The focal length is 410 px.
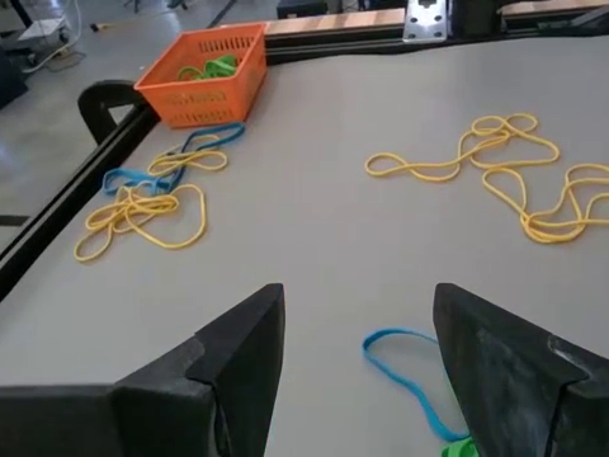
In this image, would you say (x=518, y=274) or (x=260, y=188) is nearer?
(x=518, y=274)

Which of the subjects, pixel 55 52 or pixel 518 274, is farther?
pixel 55 52

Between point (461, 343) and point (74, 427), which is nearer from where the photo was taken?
point (74, 427)

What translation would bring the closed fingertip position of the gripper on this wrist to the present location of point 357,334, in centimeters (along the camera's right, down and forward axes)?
(1.7, 4.3, 13.4)

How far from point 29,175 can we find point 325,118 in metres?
2.344

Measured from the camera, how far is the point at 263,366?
0.082 metres

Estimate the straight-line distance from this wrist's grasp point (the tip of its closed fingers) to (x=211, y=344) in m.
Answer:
0.048

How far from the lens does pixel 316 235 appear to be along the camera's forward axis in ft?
1.013

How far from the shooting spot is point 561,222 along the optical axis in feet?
0.891

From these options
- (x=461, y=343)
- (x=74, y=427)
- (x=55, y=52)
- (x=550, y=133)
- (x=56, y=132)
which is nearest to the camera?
(x=74, y=427)

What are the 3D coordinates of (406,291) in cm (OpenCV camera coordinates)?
(6.5, 4.0, 25.8)

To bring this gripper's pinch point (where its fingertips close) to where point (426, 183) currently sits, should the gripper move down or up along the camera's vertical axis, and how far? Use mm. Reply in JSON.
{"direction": "up", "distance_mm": 56}

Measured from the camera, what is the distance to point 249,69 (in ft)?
1.475

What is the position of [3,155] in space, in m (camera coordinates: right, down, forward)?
(-1.764, -0.427, 2.464)

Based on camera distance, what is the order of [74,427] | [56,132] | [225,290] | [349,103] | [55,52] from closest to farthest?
[74,427]
[225,290]
[349,103]
[56,132]
[55,52]

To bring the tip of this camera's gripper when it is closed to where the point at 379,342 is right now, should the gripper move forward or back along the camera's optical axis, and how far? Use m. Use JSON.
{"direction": "forward", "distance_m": 0.128}

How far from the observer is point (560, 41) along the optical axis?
17.65 inches

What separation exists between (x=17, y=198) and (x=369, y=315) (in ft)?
7.788

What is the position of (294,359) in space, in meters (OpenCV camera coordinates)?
(-0.005, 0.076, 0.238)

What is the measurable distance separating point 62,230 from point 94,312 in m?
0.112

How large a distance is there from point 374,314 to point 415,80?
0.986 feet

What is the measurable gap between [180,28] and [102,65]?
2.480ft

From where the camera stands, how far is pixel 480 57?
45.4cm

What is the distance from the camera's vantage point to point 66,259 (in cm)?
33.8

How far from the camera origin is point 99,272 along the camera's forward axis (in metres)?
0.321

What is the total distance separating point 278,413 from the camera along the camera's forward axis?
0.716 ft

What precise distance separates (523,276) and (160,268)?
253mm
